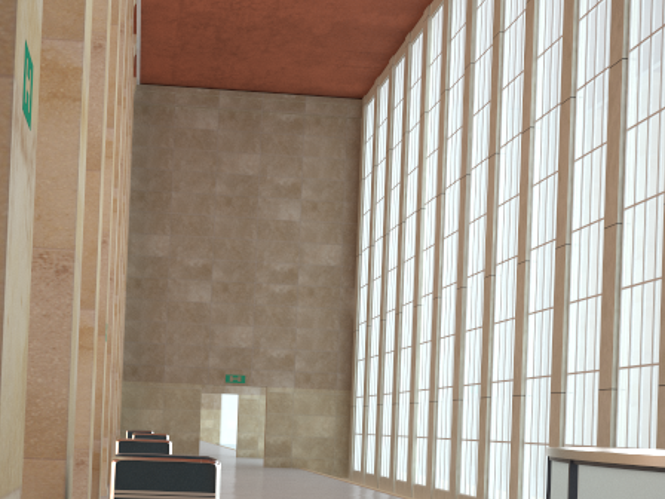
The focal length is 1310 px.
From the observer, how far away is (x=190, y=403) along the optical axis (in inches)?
2351

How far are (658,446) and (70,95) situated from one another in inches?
618

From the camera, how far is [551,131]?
33.7 meters

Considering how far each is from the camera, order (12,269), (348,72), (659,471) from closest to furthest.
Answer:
1. (12,269)
2. (659,471)
3. (348,72)

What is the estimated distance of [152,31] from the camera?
53.2 metres

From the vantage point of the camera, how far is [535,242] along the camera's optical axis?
34385 mm

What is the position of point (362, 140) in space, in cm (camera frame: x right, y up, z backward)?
(139, 498, -6178)

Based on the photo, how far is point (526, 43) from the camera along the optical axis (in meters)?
36.0

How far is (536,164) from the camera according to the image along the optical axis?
3475 cm

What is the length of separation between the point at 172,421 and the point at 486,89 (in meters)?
25.7

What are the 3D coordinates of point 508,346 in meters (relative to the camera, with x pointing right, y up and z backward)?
(4.82, -2.68, -36.11)

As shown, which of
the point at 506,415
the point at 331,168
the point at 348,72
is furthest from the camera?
the point at 331,168

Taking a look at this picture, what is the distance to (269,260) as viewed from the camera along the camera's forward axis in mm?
61115

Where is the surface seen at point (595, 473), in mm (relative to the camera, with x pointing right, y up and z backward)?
(2171, -1839, -10755)

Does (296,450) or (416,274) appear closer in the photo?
(416,274)

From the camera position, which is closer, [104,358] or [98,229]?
[98,229]

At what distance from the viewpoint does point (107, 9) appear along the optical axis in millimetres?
20021

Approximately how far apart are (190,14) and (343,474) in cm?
2225

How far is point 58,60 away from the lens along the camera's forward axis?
13160mm

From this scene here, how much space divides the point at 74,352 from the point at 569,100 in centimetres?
2073

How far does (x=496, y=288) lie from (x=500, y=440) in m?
4.43

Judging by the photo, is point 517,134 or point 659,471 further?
point 517,134

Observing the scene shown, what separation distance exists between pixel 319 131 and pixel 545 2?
28.0 m
